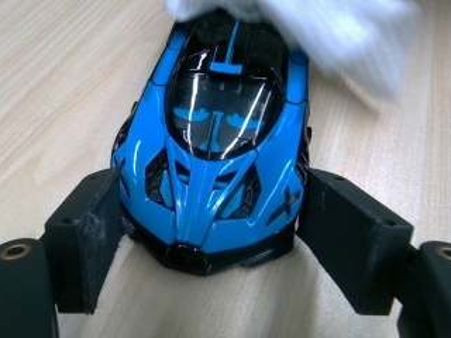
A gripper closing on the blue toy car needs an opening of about 5.7 cm.
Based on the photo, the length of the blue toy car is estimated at 8.6 cm.
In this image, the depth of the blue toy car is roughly 9.0 cm.
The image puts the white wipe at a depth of 11.0 cm.
